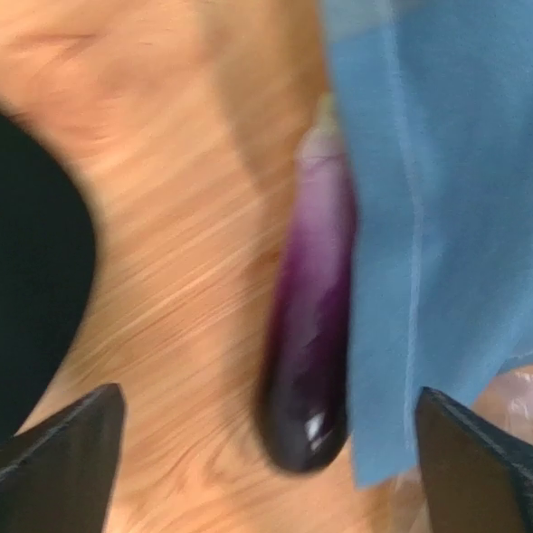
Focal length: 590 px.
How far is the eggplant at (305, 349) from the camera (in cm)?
26.6
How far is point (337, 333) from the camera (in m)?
0.245
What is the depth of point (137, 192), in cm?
26.0
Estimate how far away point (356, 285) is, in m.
0.215
